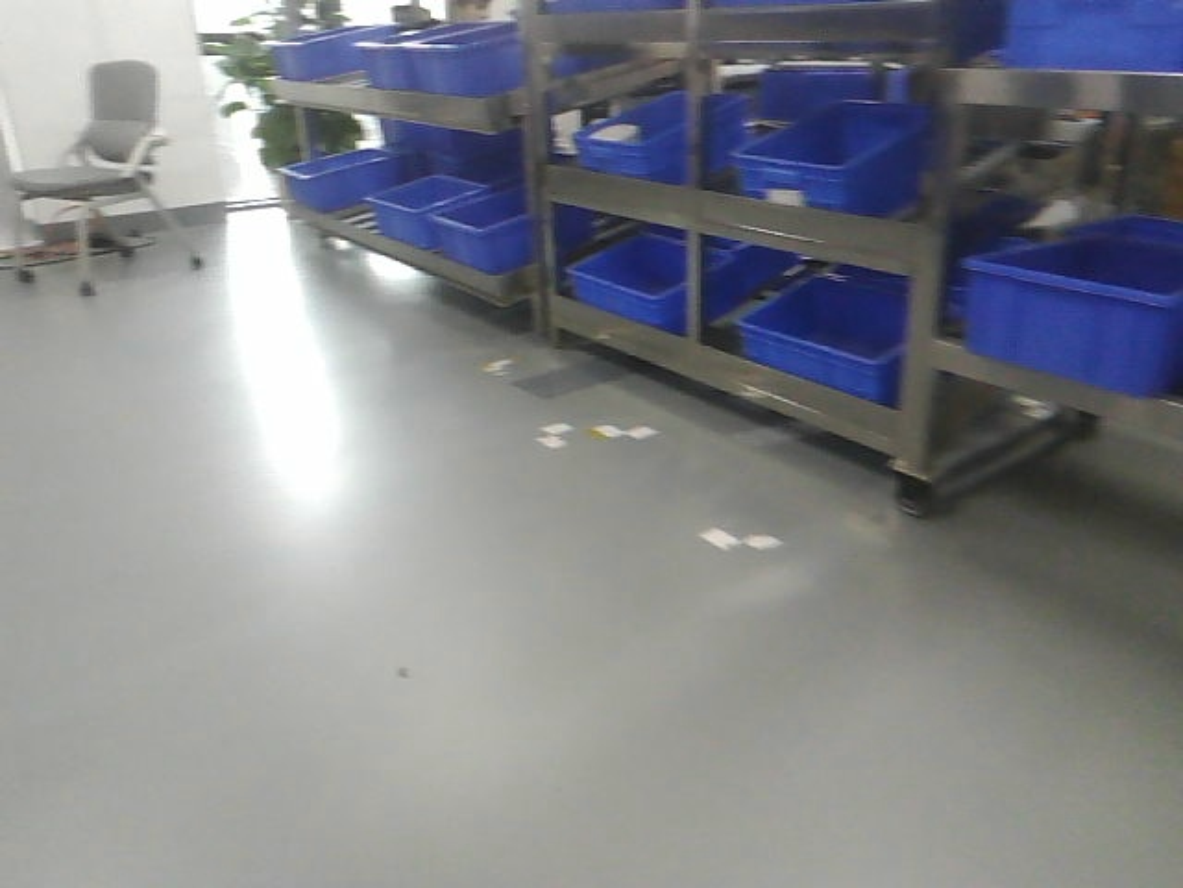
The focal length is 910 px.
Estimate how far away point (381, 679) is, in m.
1.50
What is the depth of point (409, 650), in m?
1.57
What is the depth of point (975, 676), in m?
1.47
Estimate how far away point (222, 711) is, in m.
1.43
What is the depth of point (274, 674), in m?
1.52
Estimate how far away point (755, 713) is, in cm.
139.0
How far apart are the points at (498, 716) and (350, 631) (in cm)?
35.5
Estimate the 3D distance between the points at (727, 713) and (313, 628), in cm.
75.6
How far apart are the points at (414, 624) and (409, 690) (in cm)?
19.7
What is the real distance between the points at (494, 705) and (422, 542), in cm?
53.2
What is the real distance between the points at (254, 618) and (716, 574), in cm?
85.4
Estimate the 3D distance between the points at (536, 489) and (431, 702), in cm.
73.3
